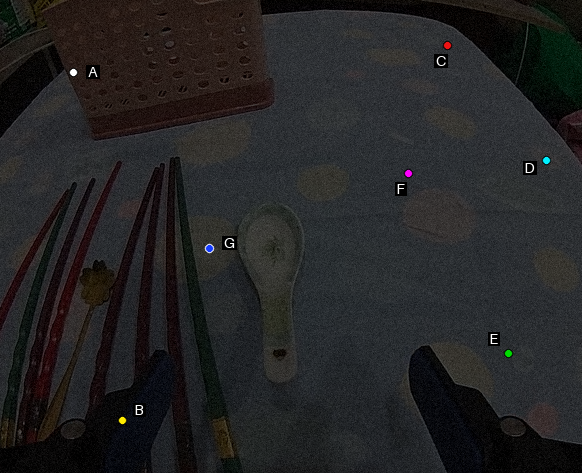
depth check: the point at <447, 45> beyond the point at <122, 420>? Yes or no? Yes
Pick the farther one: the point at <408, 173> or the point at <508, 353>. Looks like the point at <408, 173>.
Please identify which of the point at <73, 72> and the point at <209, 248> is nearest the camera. The point at <209, 248> is closer.
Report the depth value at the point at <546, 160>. It's about 249 millimetres away.
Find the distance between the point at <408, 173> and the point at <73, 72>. Estimated: 298 millimetres.
